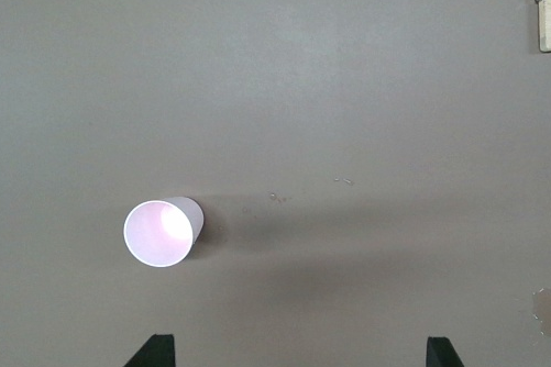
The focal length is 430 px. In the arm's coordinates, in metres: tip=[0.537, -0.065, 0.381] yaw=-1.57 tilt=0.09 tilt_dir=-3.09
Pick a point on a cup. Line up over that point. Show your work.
Cup: pixel (162, 229)
Spot straight below the gripper: (320, 180)
Error right in the image ≈ -0.198 m
Error up in the image ≈ -0.054 m
Image right, in the arm's axes = (cos(yaw), sin(yaw)) = (cos(-1.57), sin(-1.57)) = (0.001, -1.000)
Image up, in the arm's axes = (-sin(yaw), cos(yaw)) = (1.000, 0.001)
Move = error right * image right + error up * image up = -0.198 * (0.001, -1.000) + (-0.054) * (1.000, 0.001) = (-0.054, 0.198) m
New position = tip + move = (0.537, -0.065) + (-0.054, 0.198) = (0.483, 0.133) m
Distance to move = sqrt((-0.054)^2 + 0.198^2) = 0.205 m
Lined up already (within 0.02 m)? 0.205 >= 0.02, so no
